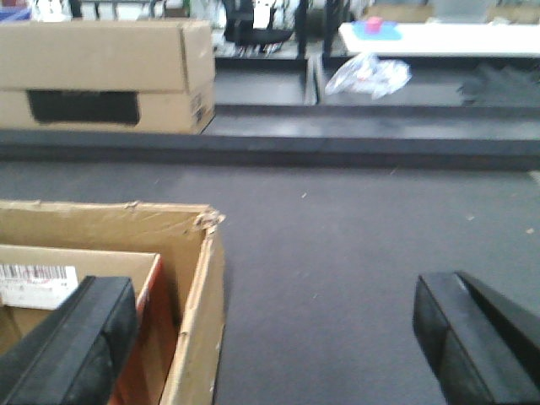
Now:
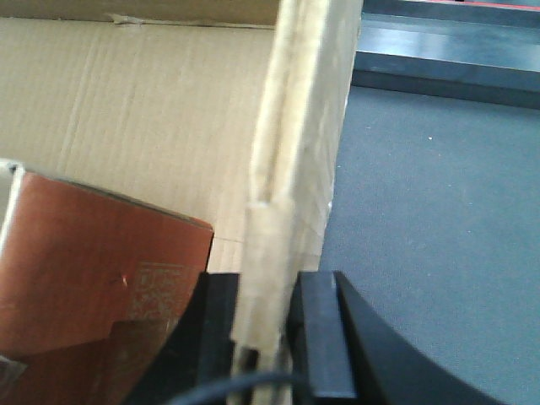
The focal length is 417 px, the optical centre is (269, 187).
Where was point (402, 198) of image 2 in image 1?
[286, 241]
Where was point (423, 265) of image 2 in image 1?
[309, 289]
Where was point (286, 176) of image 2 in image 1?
moved
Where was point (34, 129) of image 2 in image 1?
out of view
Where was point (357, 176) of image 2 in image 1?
[245, 230]
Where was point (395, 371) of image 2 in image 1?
on the gripper
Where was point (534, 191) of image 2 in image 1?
[390, 223]
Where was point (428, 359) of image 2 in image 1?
on the gripper
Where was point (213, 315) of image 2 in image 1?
on the gripper
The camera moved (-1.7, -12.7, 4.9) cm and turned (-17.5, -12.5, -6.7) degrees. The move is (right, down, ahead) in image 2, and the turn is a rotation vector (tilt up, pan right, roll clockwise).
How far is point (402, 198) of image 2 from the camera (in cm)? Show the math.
In image 1: (286, 241)
Lens distortion: small
Corrected for the turn = (286, 241) rotated by (17.5, 12.5, 6.7) degrees = (381, 119)
Shift in y = 119 - 198 = -79 px
Pixels from centre = 119 - 187 = -68 px
Depth = (focal length * move down - pixels from centre * move ahead) / shift = (417 * (-12.7) - (-68) * 4.9) / (-79) = (-5295.9 - (-333.2)) / (-79) = -4962.7 / (-79) = 62.8 cm
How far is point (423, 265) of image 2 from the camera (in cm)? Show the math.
In image 1: (309, 289)
Lens distortion: small
Corrected for the turn = (309, 289) rotated by (17.5, 12.5, 6.7) degrees = (397, 170)
Shift in y = 170 - 265 = -95 px
Pixels from centre = 170 - 187 = -17 px
Depth = (focal length * move down - pixels from centre * move ahead) / shift = (417 * (-12.7) - (-17) * 4.9) / (-95) = (-5295.9 - (-83.3)) / (-95) = -5212.6 / (-95) = 54.9 cm
